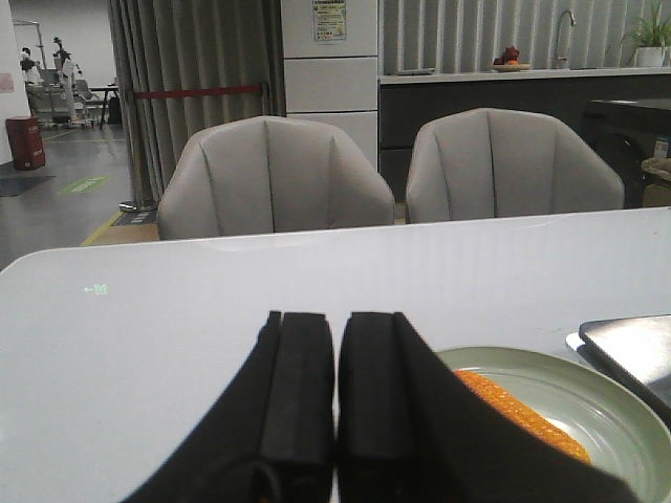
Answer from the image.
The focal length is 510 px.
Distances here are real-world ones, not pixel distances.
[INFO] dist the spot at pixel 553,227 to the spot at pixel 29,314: 77.1 centimetres
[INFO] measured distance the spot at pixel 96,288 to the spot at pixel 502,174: 91.3 centimetres
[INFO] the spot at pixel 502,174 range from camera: 121.7 centimetres
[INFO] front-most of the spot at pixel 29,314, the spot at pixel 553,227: the spot at pixel 29,314
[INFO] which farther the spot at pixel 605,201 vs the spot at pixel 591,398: the spot at pixel 605,201
